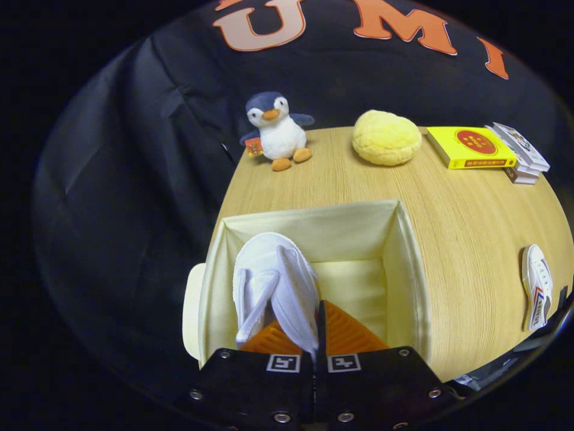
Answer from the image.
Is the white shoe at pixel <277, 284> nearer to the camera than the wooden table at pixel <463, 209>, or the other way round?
The white shoe

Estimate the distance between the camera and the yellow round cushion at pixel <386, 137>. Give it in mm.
329mm

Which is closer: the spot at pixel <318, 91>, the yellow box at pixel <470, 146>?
The yellow box at pixel <470, 146>

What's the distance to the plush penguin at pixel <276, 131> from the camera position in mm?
414mm

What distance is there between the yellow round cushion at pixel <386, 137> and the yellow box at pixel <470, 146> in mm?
271mm

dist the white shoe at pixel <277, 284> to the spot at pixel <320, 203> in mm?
290mm

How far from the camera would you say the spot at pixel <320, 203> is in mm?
390mm

